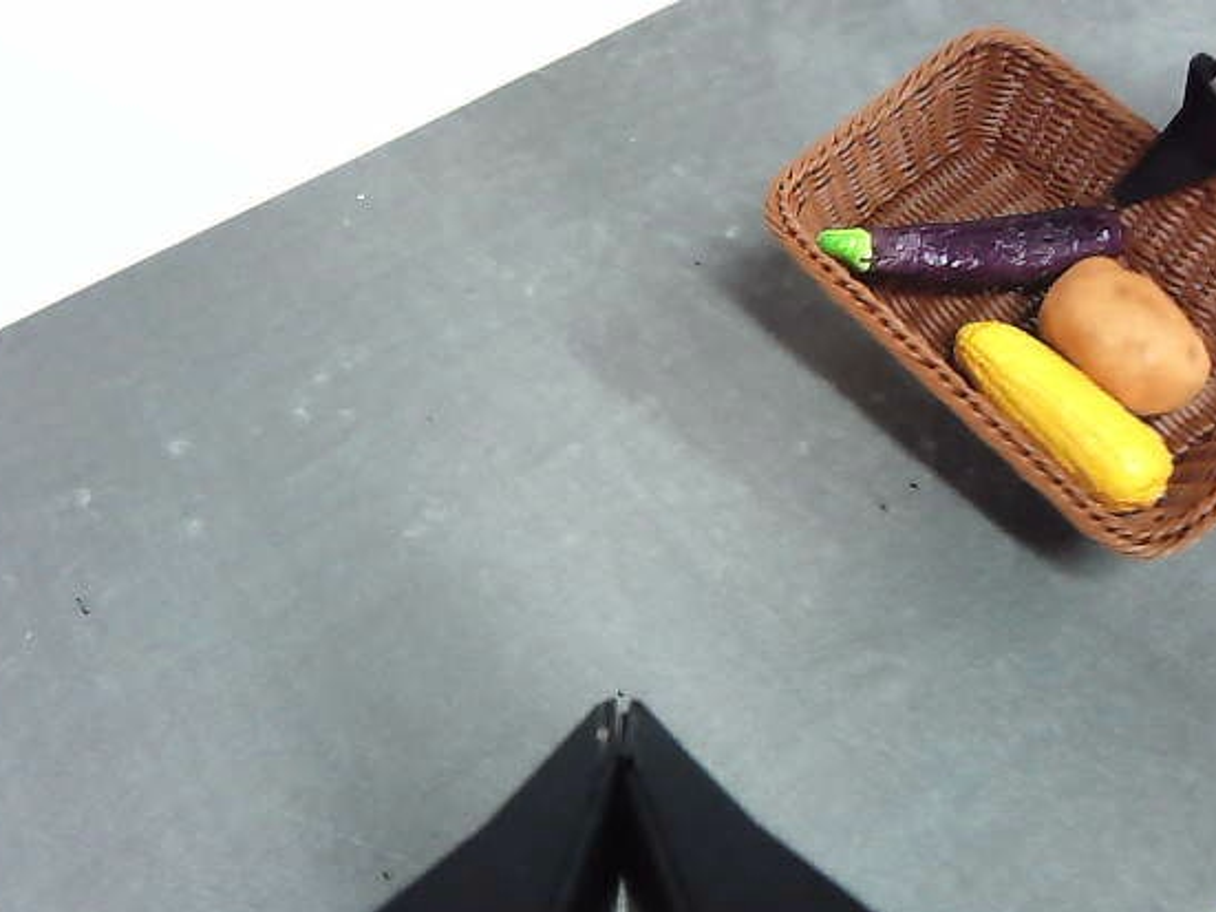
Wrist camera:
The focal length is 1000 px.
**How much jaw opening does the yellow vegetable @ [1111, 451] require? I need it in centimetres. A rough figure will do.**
Somewhere near 4 cm.

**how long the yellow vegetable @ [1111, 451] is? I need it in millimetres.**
134 mm end to end.

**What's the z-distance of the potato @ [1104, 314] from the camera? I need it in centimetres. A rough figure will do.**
Roughly 54 cm from the viewpoint.

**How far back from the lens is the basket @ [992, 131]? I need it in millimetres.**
645 mm from the camera.

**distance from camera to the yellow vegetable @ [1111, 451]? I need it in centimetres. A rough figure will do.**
Roughly 49 cm.

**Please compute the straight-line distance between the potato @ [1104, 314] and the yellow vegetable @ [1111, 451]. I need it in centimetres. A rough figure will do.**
Around 9 cm, point to point.

